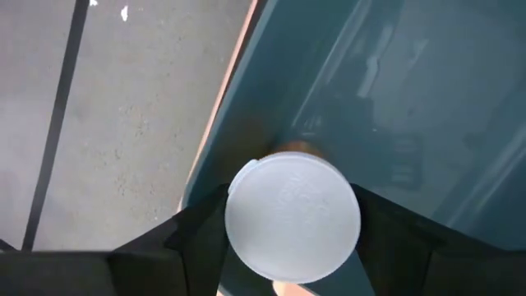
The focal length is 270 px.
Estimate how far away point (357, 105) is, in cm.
15.3
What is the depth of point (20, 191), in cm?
140.0
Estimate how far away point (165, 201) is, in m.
1.160
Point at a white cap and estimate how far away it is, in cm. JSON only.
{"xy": [292, 210], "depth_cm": 8.5}
